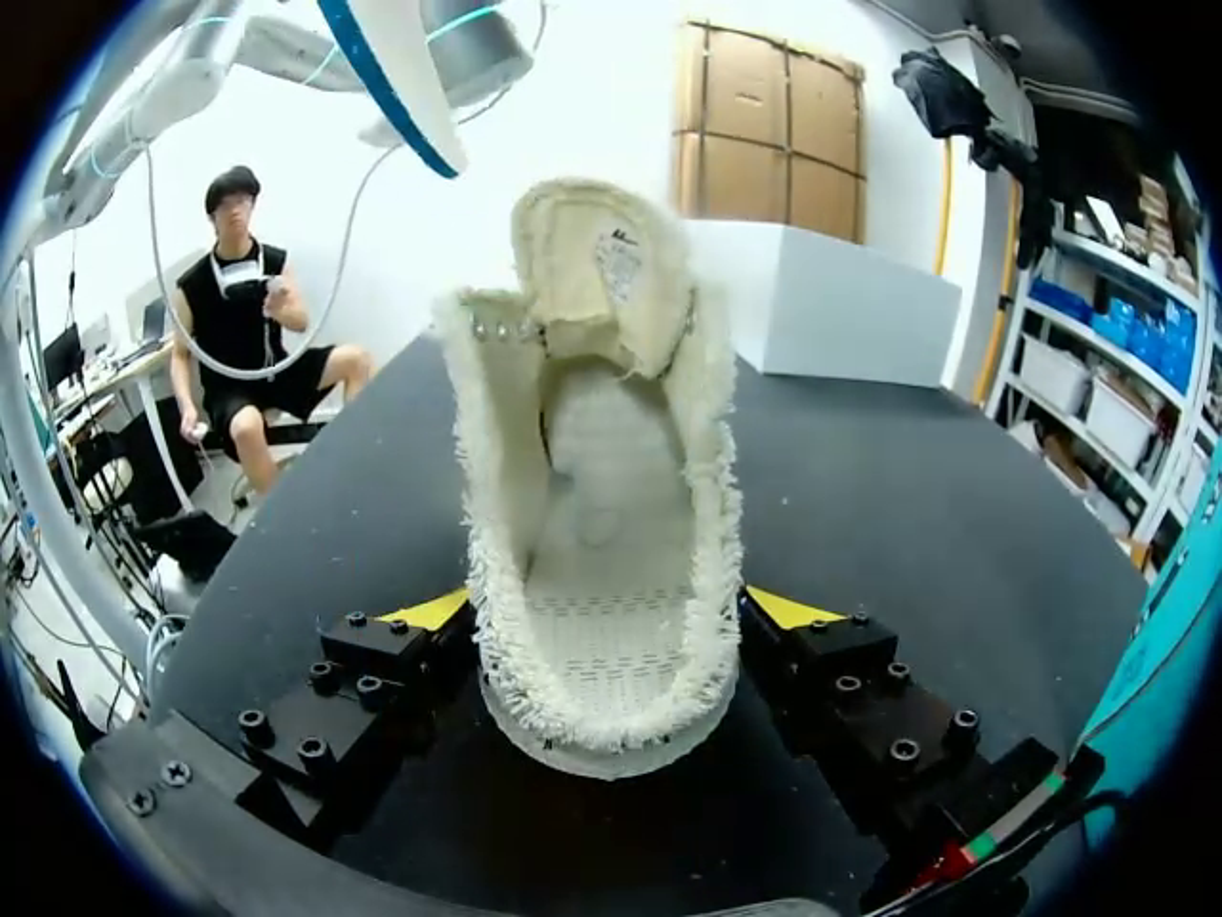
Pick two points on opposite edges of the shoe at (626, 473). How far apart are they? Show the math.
Physical span ≈ 7.4 cm
Edge pixels: (465, 492), (734, 461)
Apparent span = sqrt((734 - 465)^2 + (492 - 461)^2) = 271 px
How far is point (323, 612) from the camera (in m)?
0.117
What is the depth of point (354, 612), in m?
0.121
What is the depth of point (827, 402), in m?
0.314
